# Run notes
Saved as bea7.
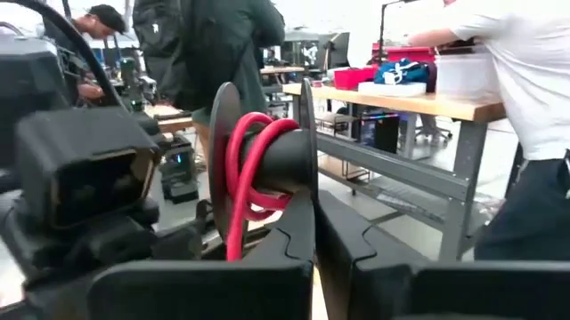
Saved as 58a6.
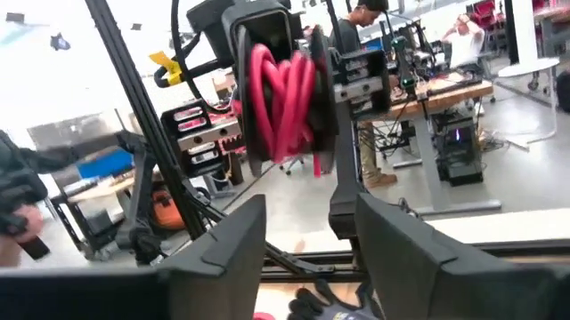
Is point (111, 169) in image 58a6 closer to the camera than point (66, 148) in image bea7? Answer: no
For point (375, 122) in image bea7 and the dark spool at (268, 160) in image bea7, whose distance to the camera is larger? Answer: point (375, 122) in image bea7
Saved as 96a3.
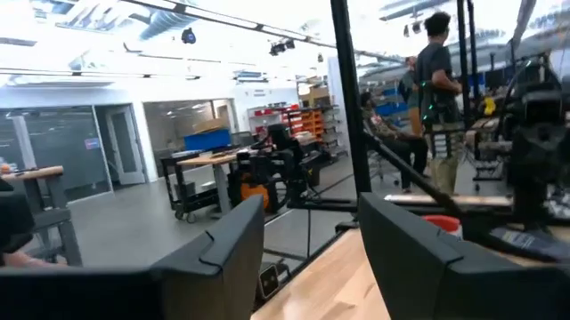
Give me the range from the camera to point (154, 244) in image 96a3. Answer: 284cm
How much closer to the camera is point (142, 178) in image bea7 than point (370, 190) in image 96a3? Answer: 65cm
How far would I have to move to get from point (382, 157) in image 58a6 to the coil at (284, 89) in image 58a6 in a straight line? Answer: 342cm
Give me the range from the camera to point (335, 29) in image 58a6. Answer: 204cm
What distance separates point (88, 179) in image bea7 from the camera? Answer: 13cm
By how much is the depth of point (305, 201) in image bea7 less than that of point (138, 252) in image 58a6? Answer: 66cm
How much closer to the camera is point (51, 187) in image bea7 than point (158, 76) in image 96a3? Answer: 503cm
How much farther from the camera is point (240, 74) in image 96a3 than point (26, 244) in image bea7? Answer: 519cm
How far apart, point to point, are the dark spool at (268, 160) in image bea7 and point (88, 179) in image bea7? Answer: 9cm
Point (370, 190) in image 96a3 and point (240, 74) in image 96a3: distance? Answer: 492cm
